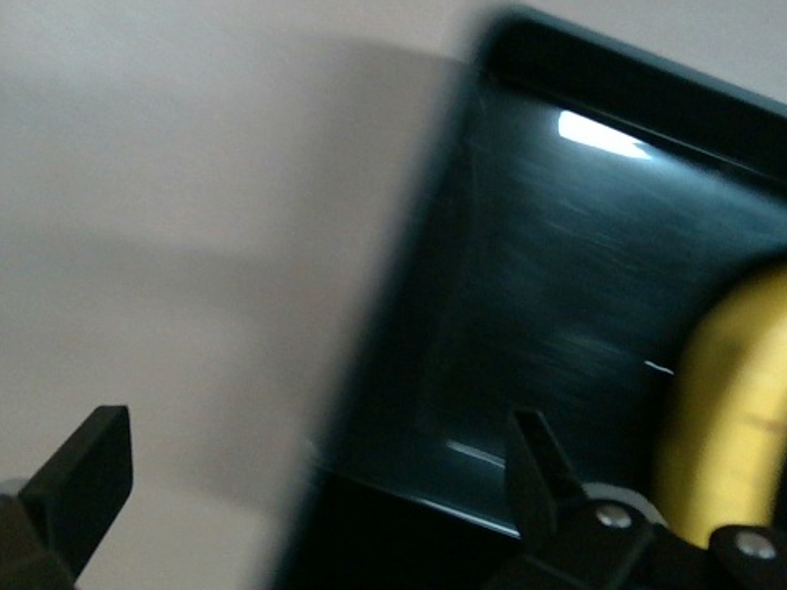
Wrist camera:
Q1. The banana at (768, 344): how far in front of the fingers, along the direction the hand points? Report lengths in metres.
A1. About 0.110 metres.

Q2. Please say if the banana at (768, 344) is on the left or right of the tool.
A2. Right.

